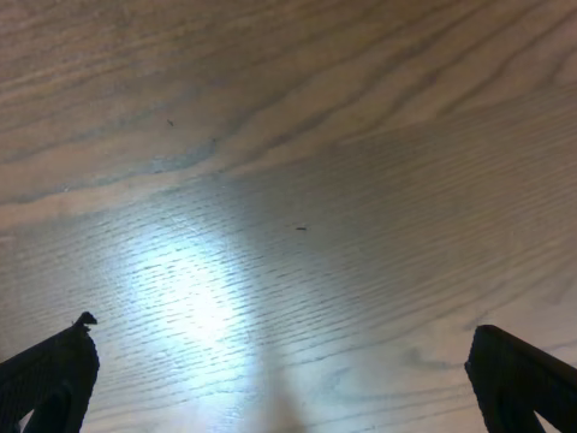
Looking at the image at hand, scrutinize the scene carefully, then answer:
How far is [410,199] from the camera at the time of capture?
0.27 m

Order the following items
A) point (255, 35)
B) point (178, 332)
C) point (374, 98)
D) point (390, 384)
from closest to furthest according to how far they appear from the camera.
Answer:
1. point (255, 35)
2. point (374, 98)
3. point (178, 332)
4. point (390, 384)

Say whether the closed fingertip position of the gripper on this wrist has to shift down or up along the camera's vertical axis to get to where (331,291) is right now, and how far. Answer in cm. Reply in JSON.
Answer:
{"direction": "down", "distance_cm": 2.1}

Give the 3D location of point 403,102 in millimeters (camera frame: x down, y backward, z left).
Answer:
(-71, -244, -72)

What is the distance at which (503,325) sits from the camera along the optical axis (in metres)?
0.32

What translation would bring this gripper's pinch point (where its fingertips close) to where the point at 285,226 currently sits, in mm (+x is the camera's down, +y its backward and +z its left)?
(-28, -169, 0)

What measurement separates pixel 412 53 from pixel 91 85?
0.618ft

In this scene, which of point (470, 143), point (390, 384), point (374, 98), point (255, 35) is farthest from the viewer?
point (390, 384)

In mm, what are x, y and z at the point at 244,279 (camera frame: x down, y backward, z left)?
(44, -275, 31)

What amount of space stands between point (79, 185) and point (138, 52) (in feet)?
0.29

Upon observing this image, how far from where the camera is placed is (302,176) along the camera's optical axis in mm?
253

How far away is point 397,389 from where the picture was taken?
13.15 inches

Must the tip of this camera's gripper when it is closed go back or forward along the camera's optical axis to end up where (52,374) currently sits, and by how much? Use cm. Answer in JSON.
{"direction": "back", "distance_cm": 1.9}

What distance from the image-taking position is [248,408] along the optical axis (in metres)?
0.32

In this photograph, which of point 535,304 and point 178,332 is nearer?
point 178,332

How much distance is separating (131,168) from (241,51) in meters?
0.10

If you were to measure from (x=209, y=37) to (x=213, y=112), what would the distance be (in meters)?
0.04

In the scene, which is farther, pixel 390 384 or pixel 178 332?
pixel 390 384

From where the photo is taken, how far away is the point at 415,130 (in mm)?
252

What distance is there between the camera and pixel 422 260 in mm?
289

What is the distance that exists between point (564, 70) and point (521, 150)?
0.06 metres

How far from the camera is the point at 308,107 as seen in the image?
238 millimetres

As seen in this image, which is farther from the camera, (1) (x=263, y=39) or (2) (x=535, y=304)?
(2) (x=535, y=304)

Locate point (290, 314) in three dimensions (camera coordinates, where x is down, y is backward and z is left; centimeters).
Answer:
(7.3, -29.1, -0.1)

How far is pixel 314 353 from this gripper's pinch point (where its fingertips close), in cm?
22.6

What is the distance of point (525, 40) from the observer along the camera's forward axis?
9.47 inches

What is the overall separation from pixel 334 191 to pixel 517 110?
0.13 metres
